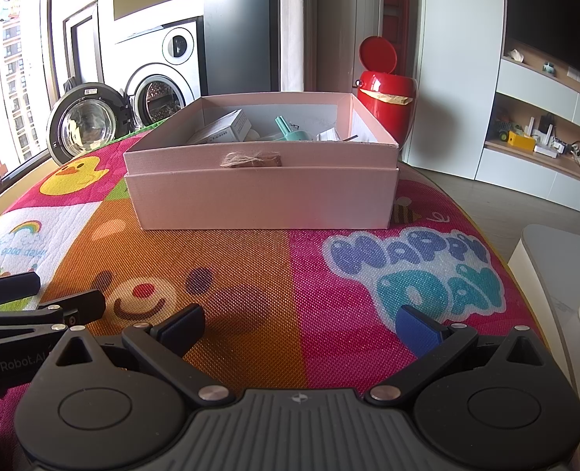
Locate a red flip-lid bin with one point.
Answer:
(386, 96)

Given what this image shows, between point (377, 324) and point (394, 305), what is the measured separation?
0.018 metres

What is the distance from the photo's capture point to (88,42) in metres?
1.192

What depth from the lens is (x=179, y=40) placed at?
104.5cm

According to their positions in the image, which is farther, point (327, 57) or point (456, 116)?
point (456, 116)

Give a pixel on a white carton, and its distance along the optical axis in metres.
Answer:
[228, 127], 0.264 metres

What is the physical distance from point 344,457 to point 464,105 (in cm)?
167.2

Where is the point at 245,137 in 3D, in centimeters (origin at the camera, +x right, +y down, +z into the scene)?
(-4.9, -10.5, 30.0)

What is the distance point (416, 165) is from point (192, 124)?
151.1 centimetres

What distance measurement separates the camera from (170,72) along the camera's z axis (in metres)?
1.154

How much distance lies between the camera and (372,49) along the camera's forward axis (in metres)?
1.079

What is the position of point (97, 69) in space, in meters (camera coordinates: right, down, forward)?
(-1.194, -1.020, 1.286)

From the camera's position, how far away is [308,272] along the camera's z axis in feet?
0.610

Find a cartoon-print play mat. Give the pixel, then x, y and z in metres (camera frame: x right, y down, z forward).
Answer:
(256, 287), at (-0.020, 0.032, 0.176)

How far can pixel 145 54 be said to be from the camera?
3.665 ft

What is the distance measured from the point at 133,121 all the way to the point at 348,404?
68.73 inches

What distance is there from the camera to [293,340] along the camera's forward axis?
0.477ft

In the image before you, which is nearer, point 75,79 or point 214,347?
point 214,347

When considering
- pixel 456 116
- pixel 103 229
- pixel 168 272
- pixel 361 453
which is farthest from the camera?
pixel 456 116

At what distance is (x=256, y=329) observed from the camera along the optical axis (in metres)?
0.152

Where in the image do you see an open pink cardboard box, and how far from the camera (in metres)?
(262, 197), 0.204 metres
